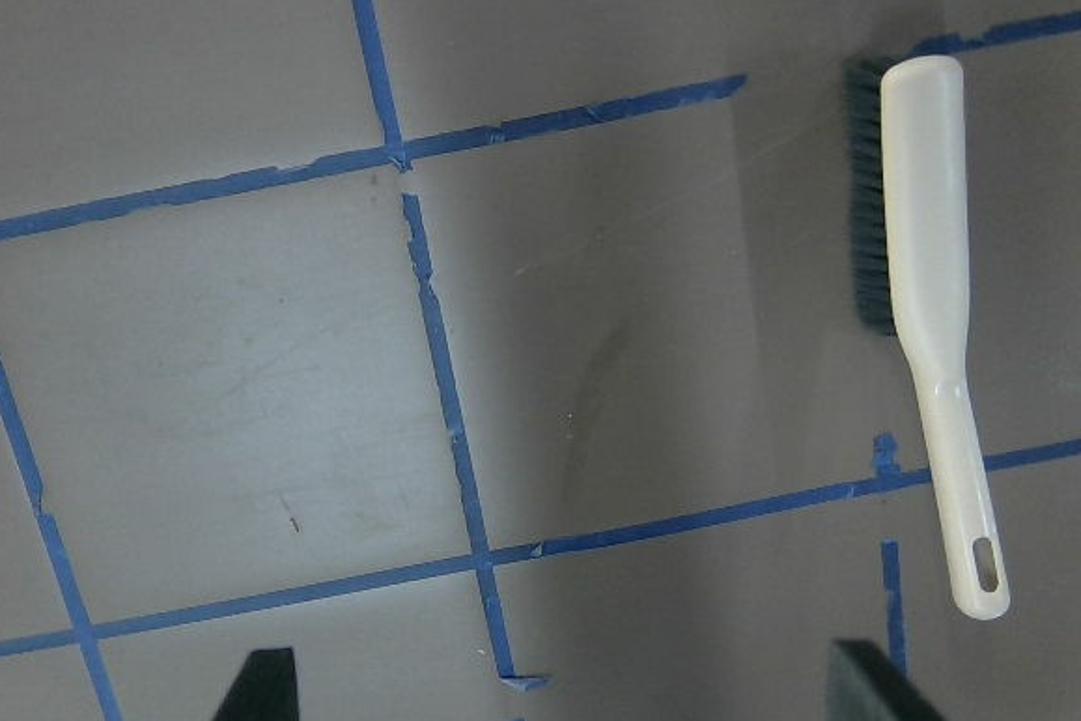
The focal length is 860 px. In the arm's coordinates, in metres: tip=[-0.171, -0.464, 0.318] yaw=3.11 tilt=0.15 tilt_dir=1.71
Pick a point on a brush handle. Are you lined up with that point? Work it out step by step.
Brush handle: at (925, 195)
Going straight down, the gripper lands at: (495, 314)
Error right in the picture ≈ 0.207 m
Error up in the picture ≈ 0.067 m
Picture right, in the arm's axes = (cos(yaw), sin(yaw)) = (cos(3.11), sin(3.11)) = (-1.000, 0.032)
Picture up, in the arm's axes = (-sin(yaw), cos(yaw)) = (-0.032, -1.000)
Move = error right · picture right + error up · picture up = 0.207 · (-1.000, 0.032) + 0.067 · (-0.032, -1.000) = (-0.209, -0.060) m
New position = tip + move = (-0.171, -0.464) + (-0.209, -0.060) = (-0.380, -0.524) m
Distance to move = √((-0.209)² + (-0.060)²) = 0.217 m
Lined up (within 0.02 m)? 0.217 ≥ 0.02, so no
